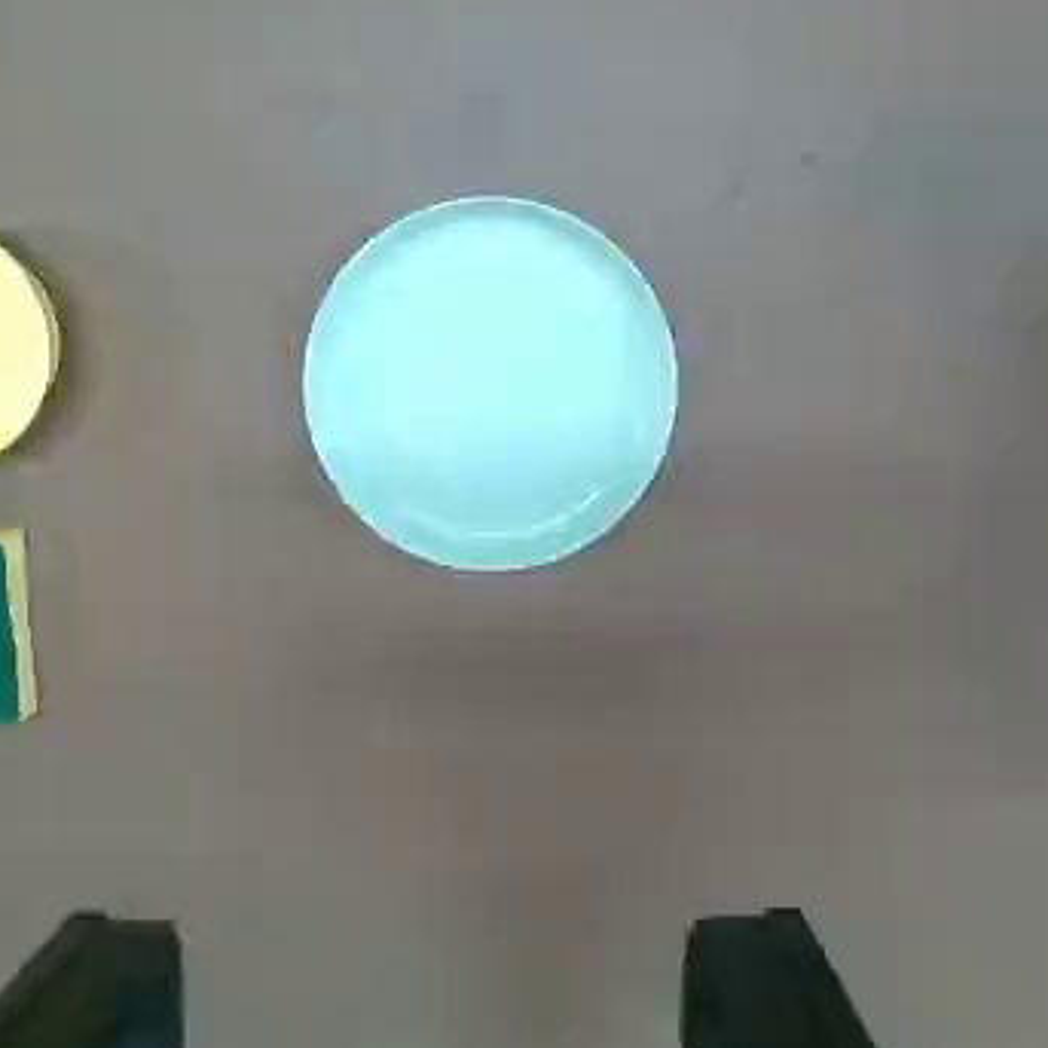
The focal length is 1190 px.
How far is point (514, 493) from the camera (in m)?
0.61
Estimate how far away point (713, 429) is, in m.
0.61
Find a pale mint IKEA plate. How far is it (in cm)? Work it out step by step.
Position in the image: (490, 355)
Endpoints: (359, 252), (622, 515)
Apparent span = sqrt((622 - 359)**2 + (515 - 252)**2) = 372 px
Real span ~ 18.3 cm
Distance = focal length * real span / apparent span = 1190 * 18.3 / 372 = 58.5 cm
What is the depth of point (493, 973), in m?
0.69
